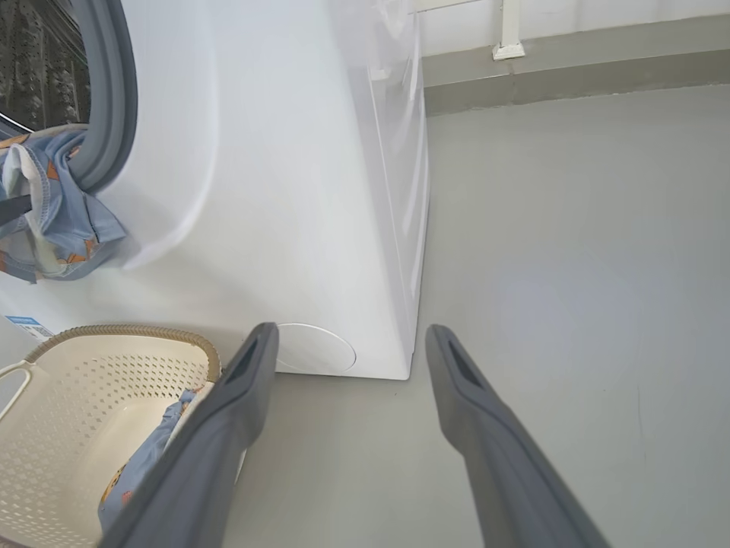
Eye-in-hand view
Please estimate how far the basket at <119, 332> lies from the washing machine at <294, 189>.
0.325 meters
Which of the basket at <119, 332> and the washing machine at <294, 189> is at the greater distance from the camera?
The basket
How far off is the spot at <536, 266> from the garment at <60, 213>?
0.561 meters
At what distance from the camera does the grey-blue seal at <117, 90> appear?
0.238 meters
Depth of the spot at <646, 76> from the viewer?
0.775 meters
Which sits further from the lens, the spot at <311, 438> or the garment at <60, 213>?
The spot at <311, 438>
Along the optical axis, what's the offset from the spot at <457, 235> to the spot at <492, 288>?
-0.087 meters
